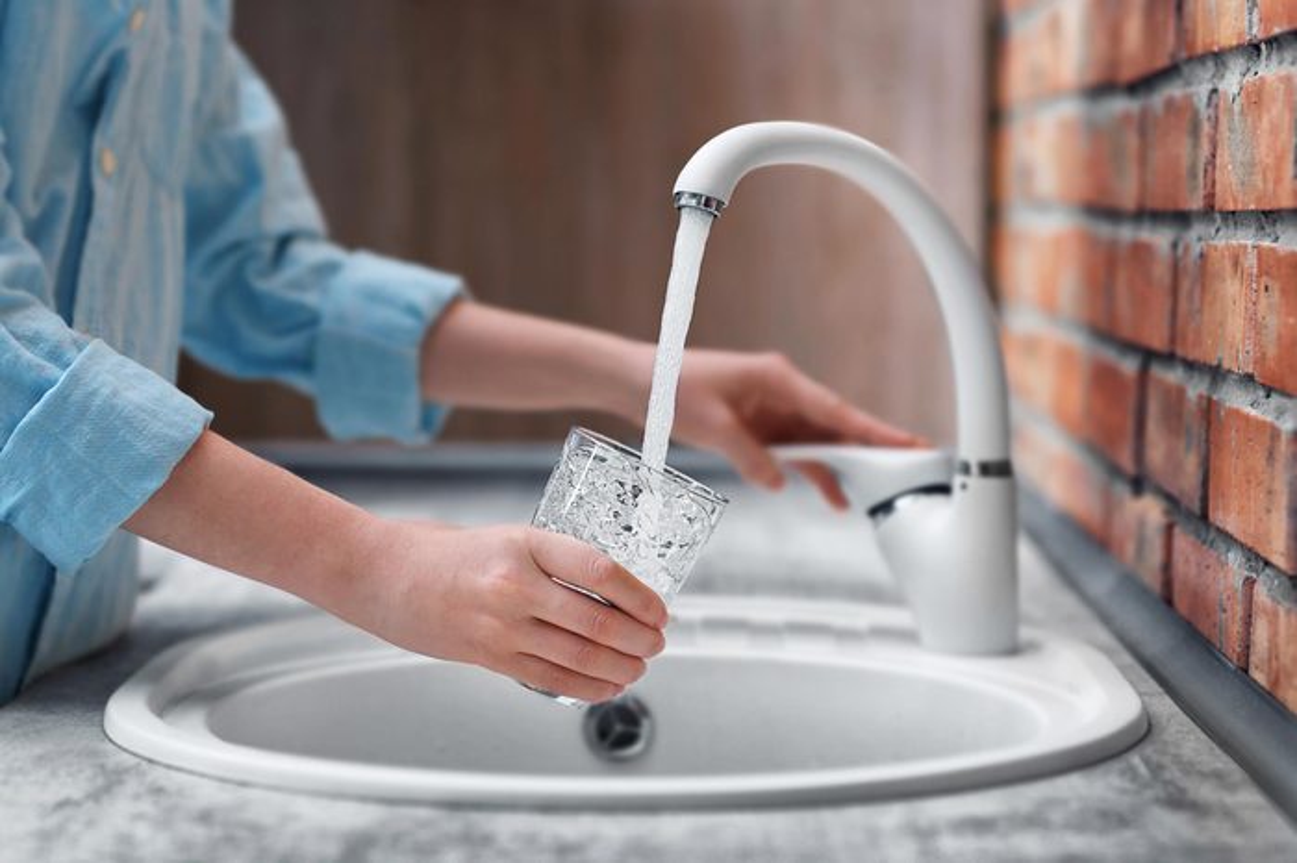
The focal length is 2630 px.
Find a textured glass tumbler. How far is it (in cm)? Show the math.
Pixel: (629, 513)
Edges: (554, 465), (695, 562)
Size in pixels = sqrt((695 - 554)**2 + (562 - 465)**2) = 171 px
Actual size ~ 7.5 cm
Depth = focal length * actual size / size in pixels = 2630 * 7.5 / 171 = 115.4 cm
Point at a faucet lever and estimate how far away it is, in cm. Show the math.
Pixel: (875, 469)
Edges: (775, 456), (951, 478)
Size in pixels = sqrt((951 - 775)**2 + (478 - 456)**2) = 177 px
Actual size ~ 9.6 cm
Depth = focal length * actual size / size in pixels = 2630 * 9.6 / 177 = 142.6 cm
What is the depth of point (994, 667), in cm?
136.5
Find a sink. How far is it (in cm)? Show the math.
Pixel: (690, 737)
Edges: (104, 723), (1142, 708)
Size in pixels = sqrt((1142 - 104)**2 + (723 - 708)**2) = 1038 px
Actual size ~ 55.7 cm
Depth = focal length * actual size / size in pixels = 2630 * 55.7 / 1038 = 141.1 cm
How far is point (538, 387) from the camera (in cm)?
157.3
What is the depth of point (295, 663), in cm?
141.8
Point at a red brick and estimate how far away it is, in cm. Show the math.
Pixel: (1175, 437)
Edges: (1164, 373), (1188, 508)
Size in pixels = sqrt((1188 - 1164)**2 + (508 - 373)**2) = 137 px
Actual size ~ 7.1 cm
Depth = focal length * actual size / size in pixels = 2630 * 7.1 / 137 = 136.3 cm
